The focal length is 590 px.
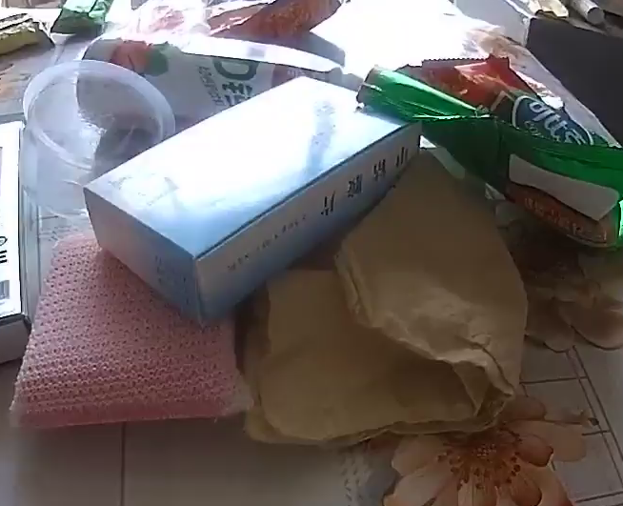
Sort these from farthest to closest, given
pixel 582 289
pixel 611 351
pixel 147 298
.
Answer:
pixel 582 289, pixel 611 351, pixel 147 298

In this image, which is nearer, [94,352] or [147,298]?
[94,352]

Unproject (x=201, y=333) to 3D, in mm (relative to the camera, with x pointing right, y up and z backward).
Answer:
(-38, -27, -199)

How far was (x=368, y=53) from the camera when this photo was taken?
0.49 metres

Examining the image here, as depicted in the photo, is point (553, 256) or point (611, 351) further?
point (553, 256)

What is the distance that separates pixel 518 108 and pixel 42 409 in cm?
31.6

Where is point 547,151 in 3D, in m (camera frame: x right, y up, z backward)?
(0.093, 0.044, -0.219)

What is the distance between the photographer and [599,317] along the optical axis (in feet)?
0.88

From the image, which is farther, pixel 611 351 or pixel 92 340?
pixel 611 351

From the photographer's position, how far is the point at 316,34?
520mm

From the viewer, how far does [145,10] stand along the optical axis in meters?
0.45

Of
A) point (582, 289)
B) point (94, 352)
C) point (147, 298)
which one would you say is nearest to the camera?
point (94, 352)

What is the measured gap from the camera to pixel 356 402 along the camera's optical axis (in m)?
0.21

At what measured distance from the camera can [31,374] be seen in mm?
187

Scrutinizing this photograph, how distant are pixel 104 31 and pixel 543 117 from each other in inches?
16.08

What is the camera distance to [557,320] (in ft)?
0.87

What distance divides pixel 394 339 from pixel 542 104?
23.3cm

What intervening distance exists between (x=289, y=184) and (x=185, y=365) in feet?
0.24

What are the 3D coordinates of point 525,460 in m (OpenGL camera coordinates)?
(0.084, -0.077, -0.206)

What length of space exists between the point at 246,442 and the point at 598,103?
107.4 cm

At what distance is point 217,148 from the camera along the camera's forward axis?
23.2 cm

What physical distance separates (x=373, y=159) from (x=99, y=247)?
0.12 metres

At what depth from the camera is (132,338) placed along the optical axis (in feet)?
0.65
